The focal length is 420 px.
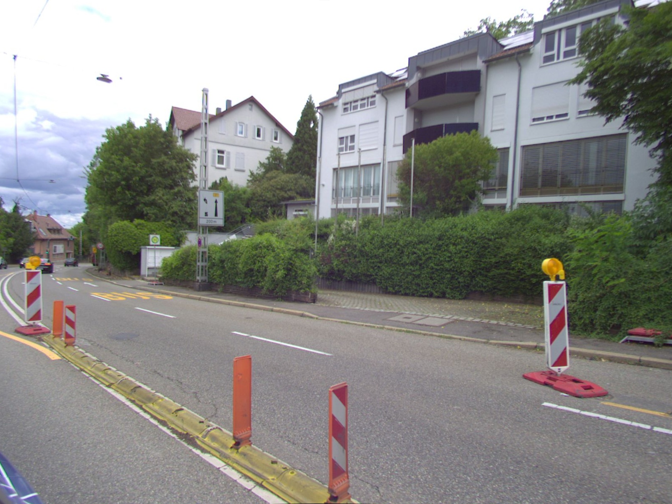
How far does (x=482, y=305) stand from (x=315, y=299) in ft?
18.1

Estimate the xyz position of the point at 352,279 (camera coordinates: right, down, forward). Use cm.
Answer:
(75, 122, 1925)

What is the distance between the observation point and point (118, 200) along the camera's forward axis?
1304 inches

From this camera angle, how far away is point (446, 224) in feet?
53.4

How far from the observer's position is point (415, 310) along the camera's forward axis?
12.4 meters

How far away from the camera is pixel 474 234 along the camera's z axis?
49.3 feet

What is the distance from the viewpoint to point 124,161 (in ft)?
106

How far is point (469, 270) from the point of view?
14994mm

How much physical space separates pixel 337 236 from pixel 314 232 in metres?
2.38

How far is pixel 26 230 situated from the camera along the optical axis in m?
77.6

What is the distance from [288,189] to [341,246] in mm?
18843

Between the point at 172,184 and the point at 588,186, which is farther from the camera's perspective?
the point at 172,184

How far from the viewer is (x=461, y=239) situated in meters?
15.4

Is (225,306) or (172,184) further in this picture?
(172,184)

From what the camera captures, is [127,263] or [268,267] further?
[127,263]

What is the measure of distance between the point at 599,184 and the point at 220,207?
17454mm

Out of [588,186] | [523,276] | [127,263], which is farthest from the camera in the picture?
[127,263]

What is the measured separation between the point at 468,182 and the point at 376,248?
4585mm

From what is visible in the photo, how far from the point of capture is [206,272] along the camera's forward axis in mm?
19920

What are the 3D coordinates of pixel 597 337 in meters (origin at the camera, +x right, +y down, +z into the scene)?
(4.84, 1.55, 7.87)

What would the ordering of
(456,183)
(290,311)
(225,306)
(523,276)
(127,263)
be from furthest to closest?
(127,263), (456,183), (225,306), (523,276), (290,311)

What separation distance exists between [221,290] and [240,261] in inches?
115

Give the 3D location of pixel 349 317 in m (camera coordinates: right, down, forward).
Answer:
(0.35, 1.73, 11.40)
